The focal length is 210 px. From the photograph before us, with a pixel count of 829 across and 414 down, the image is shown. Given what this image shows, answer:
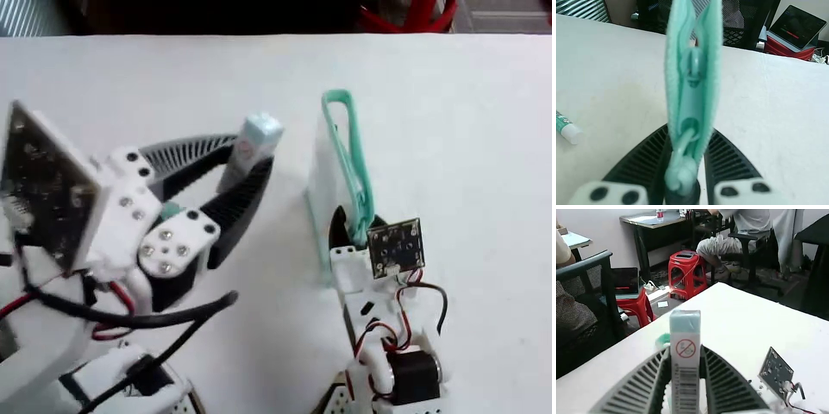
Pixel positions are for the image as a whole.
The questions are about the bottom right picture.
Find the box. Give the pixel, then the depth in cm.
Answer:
(685, 340), 11.1 cm

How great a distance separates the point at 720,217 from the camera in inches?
83.33

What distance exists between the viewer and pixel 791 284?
7.940 feet

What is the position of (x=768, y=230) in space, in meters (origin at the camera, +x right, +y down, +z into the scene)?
(0.690, -0.737, 1.922)

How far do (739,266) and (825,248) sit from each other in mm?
1135

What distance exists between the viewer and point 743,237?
1.878 meters

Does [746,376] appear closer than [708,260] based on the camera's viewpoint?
Yes

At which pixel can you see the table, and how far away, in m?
[749,317], 0.693 m

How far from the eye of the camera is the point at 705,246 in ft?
6.749

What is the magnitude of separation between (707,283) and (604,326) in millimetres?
1708

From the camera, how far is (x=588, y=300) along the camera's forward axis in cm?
72.3

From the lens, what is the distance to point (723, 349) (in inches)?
22.90

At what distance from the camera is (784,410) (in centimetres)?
43.0

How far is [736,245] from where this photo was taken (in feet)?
6.513

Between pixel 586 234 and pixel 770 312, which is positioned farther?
pixel 586 234

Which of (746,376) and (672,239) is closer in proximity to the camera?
(746,376)

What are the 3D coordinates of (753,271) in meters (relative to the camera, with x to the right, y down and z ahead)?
(0.625, -0.413, 2.185)

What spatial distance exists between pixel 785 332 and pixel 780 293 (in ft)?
5.926

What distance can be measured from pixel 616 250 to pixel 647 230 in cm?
42.6
